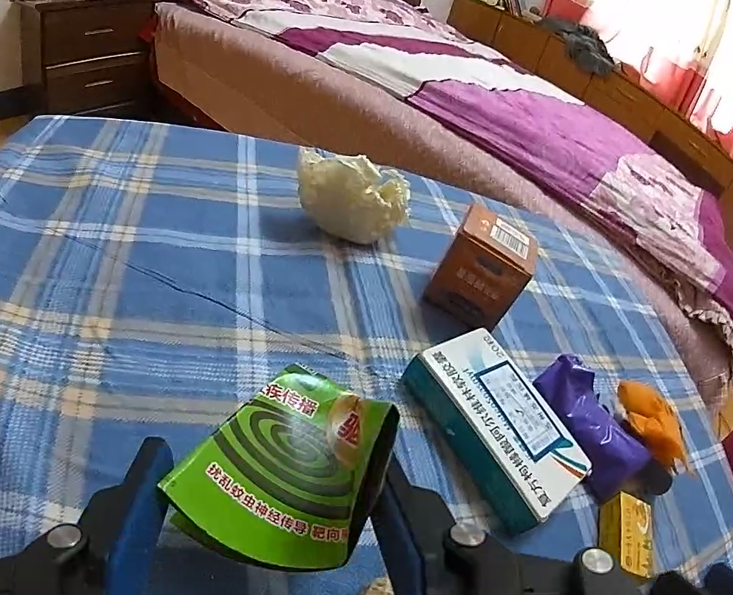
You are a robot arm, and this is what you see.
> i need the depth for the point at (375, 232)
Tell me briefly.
Estimated at 264 millimetres.
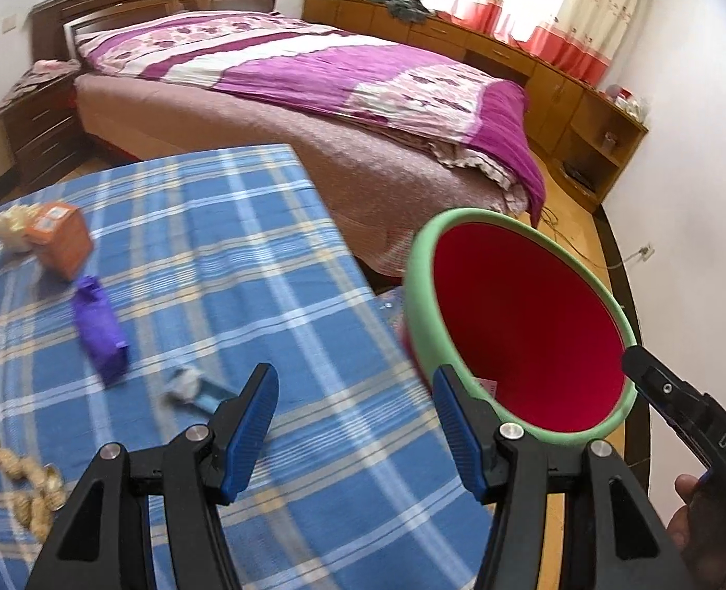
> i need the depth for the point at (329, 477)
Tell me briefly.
Estimated at 159 millimetres.
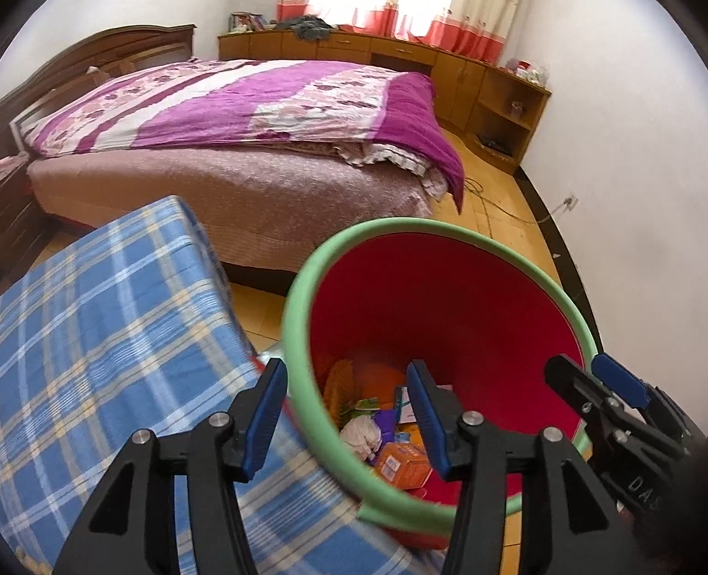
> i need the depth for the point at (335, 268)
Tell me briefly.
Estimated at 202 millimetres.
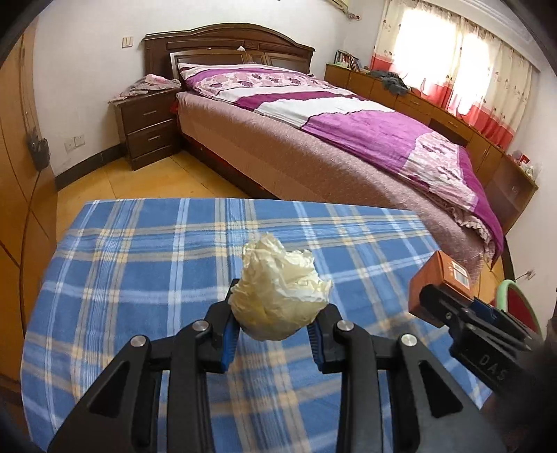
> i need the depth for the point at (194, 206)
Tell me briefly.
Estimated at 260 millimetres.
